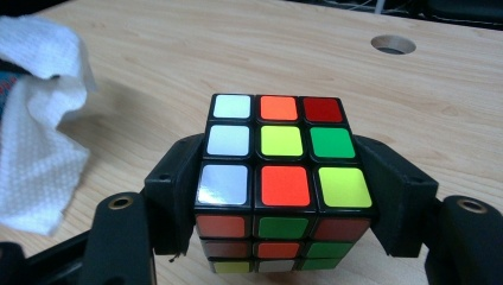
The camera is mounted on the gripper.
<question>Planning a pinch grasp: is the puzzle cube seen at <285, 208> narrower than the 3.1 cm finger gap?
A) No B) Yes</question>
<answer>A)</answer>
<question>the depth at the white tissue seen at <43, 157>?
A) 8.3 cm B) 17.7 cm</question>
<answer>B)</answer>
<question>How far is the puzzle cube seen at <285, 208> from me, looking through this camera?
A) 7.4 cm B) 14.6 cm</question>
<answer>A)</answer>
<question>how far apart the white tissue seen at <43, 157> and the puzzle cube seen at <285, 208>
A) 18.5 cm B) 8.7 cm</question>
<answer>A)</answer>
